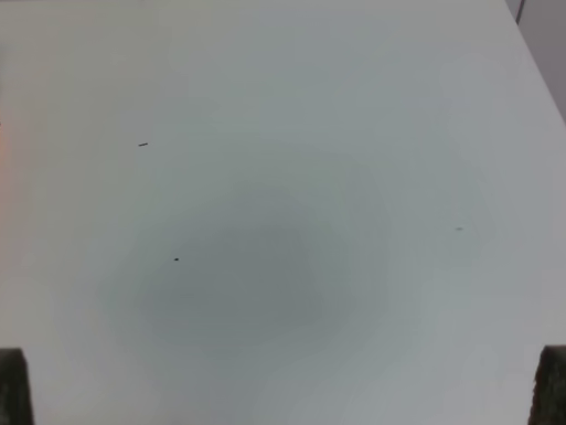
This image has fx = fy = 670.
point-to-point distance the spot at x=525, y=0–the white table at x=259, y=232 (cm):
38
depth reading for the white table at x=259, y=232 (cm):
43
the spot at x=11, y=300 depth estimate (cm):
40
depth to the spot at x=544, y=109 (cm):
52
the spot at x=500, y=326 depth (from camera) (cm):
39
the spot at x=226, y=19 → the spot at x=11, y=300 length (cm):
32
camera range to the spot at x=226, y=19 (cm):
60
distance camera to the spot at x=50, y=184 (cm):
46
